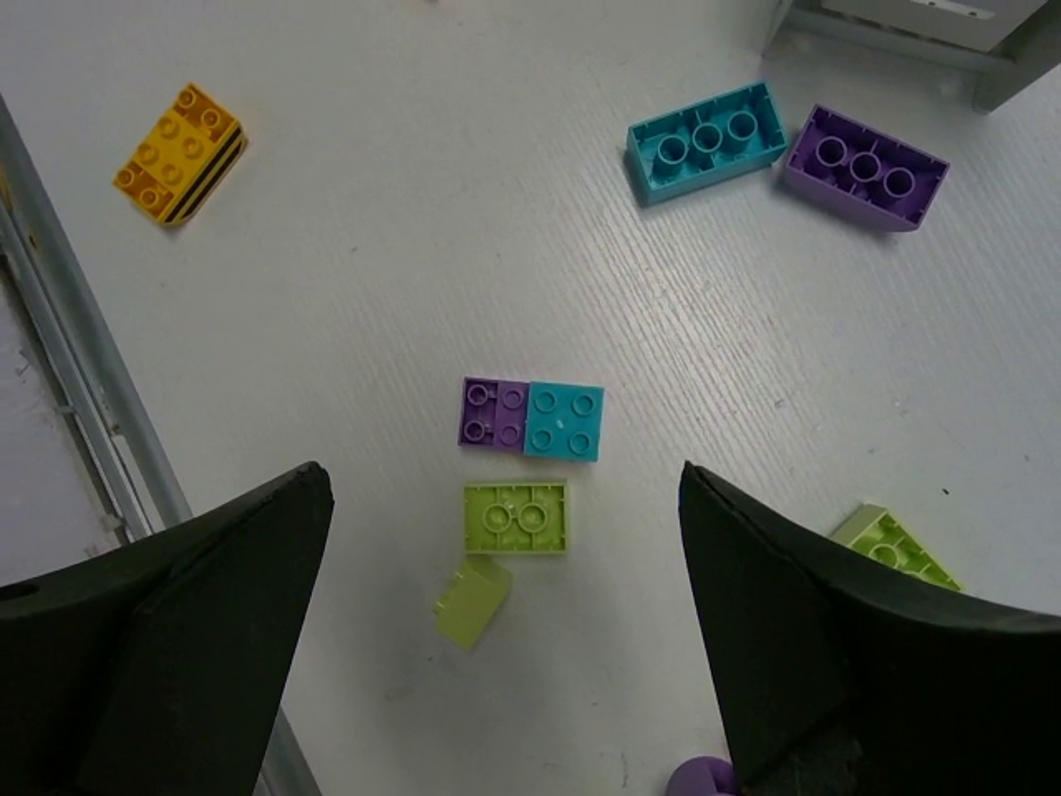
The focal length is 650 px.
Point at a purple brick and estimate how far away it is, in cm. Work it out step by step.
Pixel: (859, 173)
Endpoints: (795, 143), (929, 205)
Apparent span = √((929 − 795)² + (205 − 143)²) = 148 px
Physical span ≈ 6.4 cm
Distance from the camera = focal length × physical span / apparent span = 650 × 6.4 / 148 = 28.1 cm
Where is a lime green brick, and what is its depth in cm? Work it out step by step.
Pixel: (521, 514)
Endpoints: (465, 517), (566, 517)
Apparent span = 566 − 465 = 101 px
Physical span ≈ 4.6 cm
Distance from the camera = focal length × physical span / apparent span = 650 × 4.6 / 101 = 29.6 cm
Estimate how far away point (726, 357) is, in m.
0.31
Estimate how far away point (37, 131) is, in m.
0.34
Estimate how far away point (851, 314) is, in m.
0.30
